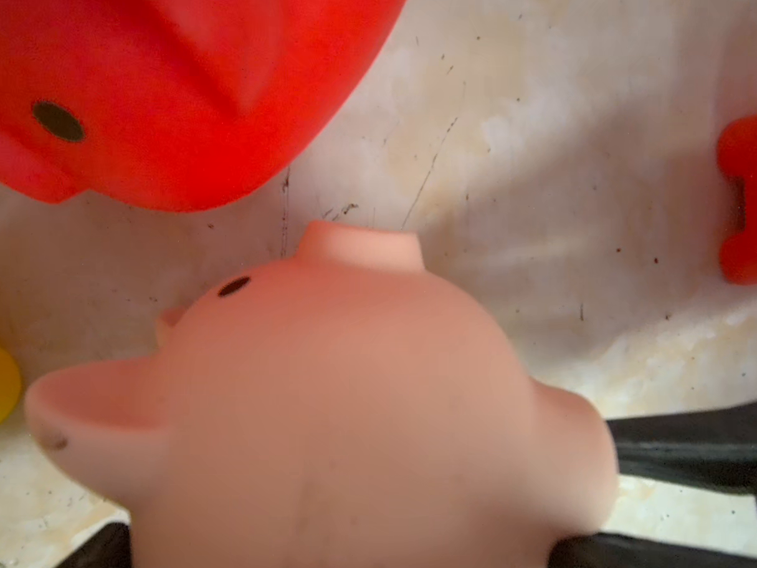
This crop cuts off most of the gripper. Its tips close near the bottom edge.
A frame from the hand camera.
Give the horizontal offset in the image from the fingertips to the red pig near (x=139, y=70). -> Left 0.028 m.
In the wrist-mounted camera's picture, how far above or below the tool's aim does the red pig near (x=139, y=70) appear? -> Up 0.089 m.
